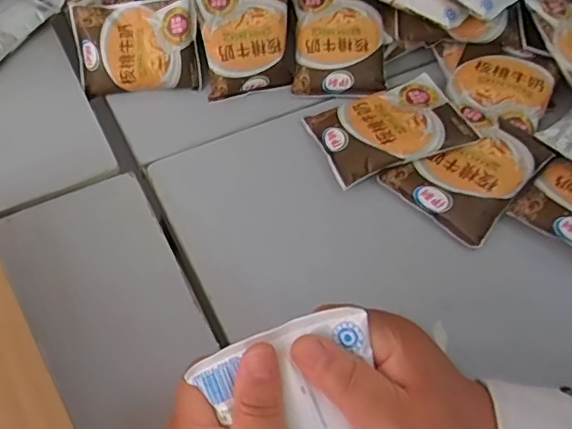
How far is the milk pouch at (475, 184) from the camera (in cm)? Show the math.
Endpoints: (519, 128), (440, 226)
Physical size: about 11.1 cm
Size in the image = sqrt((519 - 440)^2 + (226 - 128)^2) = 126 px
Focal length: about 560 px
Distance from the camera = focal length * physical size / size in the image = 560 * 11.1 / 126 = 49.3 cm
